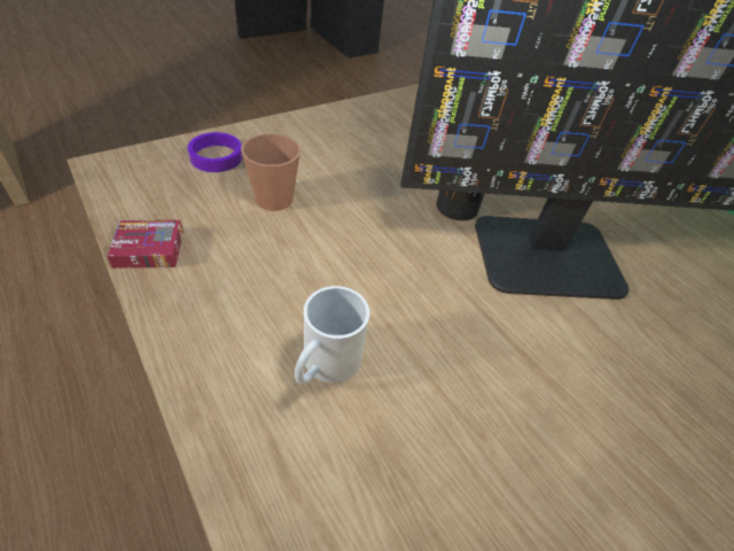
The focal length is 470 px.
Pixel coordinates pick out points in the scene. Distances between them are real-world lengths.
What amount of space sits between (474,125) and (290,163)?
0.915 feet

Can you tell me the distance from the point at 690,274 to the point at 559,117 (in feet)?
1.313

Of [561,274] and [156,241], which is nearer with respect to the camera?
[156,241]

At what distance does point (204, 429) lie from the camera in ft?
1.708

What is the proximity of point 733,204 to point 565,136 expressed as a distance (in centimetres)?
30.3

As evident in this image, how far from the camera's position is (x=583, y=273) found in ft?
2.403

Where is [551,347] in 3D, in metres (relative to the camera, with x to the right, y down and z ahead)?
(0.251, 0.098, 0.643)

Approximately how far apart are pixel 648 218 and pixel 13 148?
207.4 centimetres

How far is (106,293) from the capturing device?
1.394 metres

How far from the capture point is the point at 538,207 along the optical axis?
853 mm

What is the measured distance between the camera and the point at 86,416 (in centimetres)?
114.2

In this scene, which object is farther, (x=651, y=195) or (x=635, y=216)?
(x=635, y=216)

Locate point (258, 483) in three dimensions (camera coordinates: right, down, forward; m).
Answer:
(-0.112, 0.216, 0.488)

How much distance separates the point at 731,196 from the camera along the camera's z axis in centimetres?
67.3

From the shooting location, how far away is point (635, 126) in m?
0.588

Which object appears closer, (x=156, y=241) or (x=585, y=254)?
(x=156, y=241)

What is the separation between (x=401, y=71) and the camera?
259.3cm

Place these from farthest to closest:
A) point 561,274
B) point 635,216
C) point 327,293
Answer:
point 635,216 → point 561,274 → point 327,293

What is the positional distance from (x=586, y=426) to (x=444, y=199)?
1.334ft

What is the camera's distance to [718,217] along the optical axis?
88.6cm

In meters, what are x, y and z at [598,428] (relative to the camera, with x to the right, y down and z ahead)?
(0.278, 0.184, 0.567)

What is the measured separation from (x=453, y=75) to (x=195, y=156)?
485mm

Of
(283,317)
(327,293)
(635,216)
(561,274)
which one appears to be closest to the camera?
(327,293)
